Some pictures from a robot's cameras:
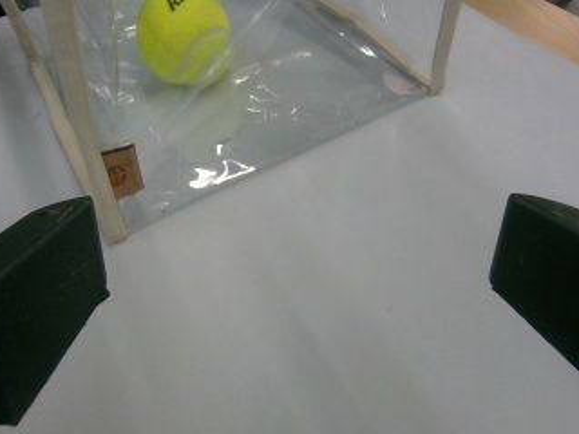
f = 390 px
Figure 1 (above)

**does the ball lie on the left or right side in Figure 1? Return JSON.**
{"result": "left"}

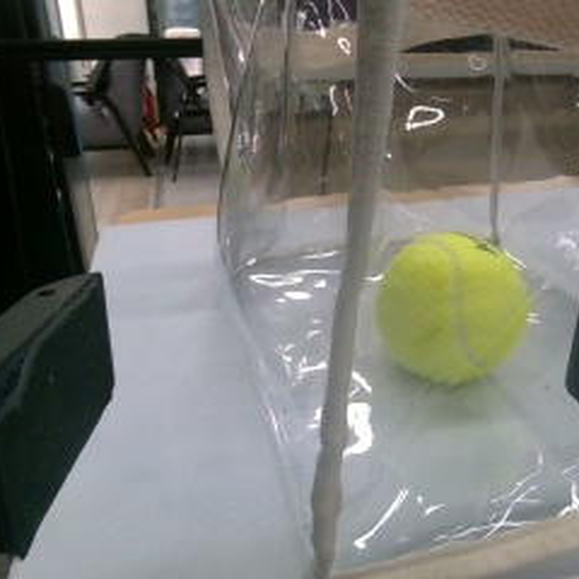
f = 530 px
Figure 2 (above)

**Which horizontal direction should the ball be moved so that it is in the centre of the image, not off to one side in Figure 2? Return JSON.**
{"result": "left"}

